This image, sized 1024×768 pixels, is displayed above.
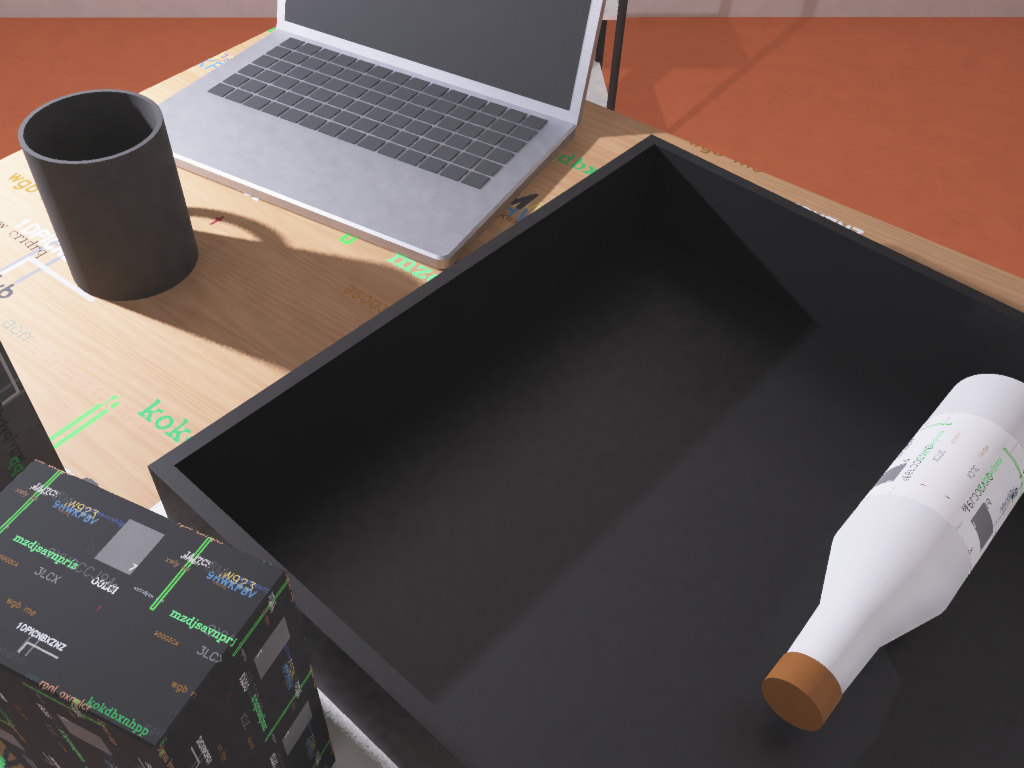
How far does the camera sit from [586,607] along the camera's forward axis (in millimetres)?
485

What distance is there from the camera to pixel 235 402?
1.895 feet

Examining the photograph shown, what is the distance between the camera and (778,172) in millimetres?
2244

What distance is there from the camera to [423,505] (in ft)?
1.724

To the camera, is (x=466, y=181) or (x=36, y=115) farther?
(x=466, y=181)

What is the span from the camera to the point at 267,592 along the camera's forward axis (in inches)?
12.19

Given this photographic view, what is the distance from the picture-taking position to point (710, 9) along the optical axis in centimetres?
276.2

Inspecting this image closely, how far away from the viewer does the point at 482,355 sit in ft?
1.991

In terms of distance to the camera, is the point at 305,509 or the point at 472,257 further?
the point at 472,257

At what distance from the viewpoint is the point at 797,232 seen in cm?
60.8

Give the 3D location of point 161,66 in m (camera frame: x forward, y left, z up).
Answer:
(2.488, 0.914, 0.828)

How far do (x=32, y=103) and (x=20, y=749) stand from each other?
2358mm

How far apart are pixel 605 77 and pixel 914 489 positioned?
2.225m

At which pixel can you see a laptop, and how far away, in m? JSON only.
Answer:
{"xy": [394, 113], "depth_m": 0.784}

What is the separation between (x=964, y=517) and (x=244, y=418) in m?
0.354

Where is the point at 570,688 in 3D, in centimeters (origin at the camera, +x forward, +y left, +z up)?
(45.5, -2.8, -14.5)

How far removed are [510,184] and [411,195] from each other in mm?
75
